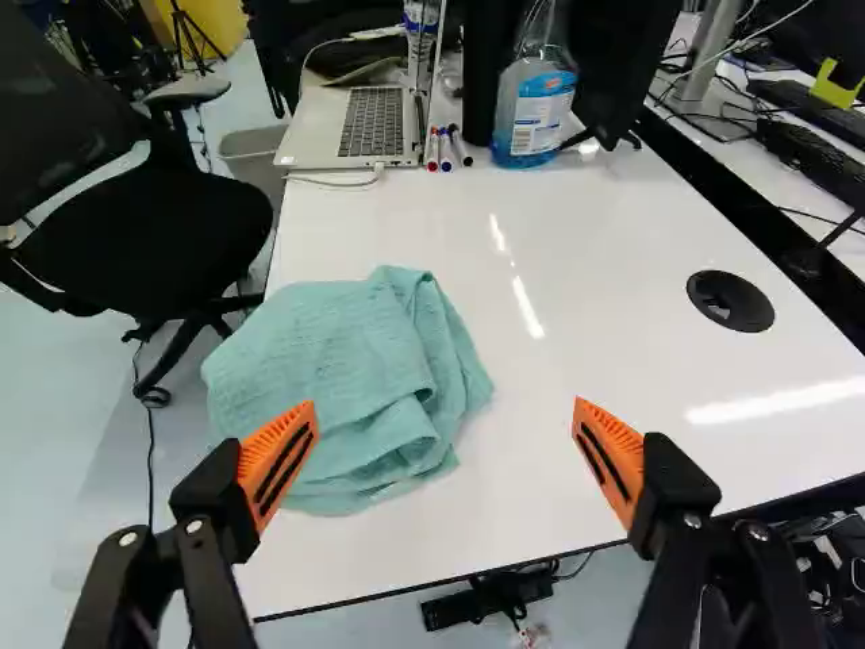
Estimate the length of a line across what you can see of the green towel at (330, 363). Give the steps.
Actual size ≈ 19.5 cm
Edge pixels: (293, 284), (391, 495)
Size in the image = √((391 − 293)² + (495 − 284)²) = 233 px
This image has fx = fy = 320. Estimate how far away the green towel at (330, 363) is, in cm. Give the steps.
Distance from the camera = focal length × actual size / size in the image = 320 × 19.5 / 233 = 26.8 cm
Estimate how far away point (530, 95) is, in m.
0.428
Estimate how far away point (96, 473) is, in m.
0.976
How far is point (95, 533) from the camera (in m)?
0.881
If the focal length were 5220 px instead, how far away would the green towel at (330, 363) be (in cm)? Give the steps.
Distance from the camera = focal length × actual size / size in the image = 5220 × 19.5 / 233 = 436.9 cm
